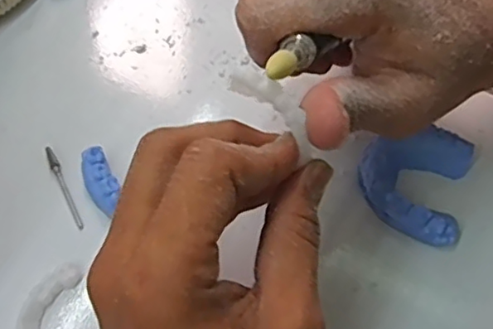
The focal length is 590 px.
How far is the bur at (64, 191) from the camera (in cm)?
31.9
